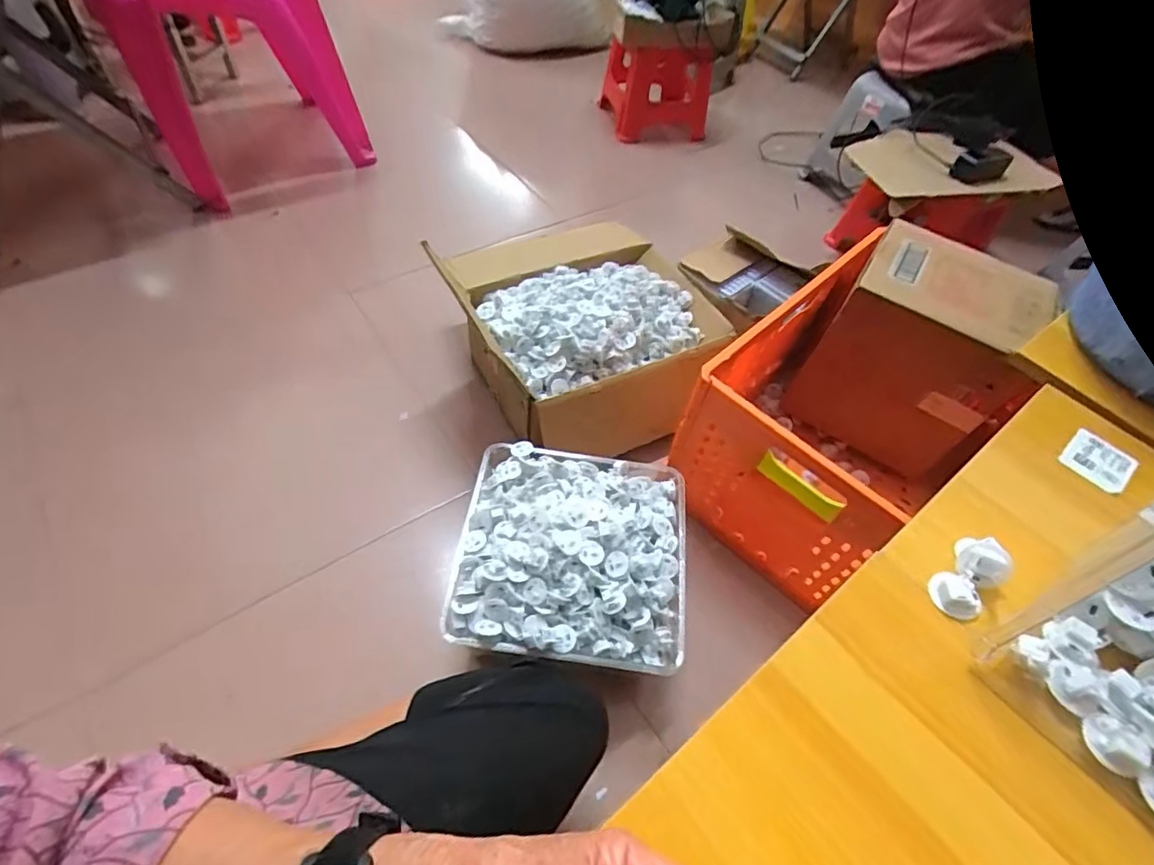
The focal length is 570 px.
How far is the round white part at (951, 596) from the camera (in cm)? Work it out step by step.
Edges: (929, 597), (980, 597)
True size ≈ 3.5 cm
Size in the image = 980 - 929 = 51 px
Depth = focal length · true size / size in the image = 570 · 3.5 / 51 = 39.1 cm
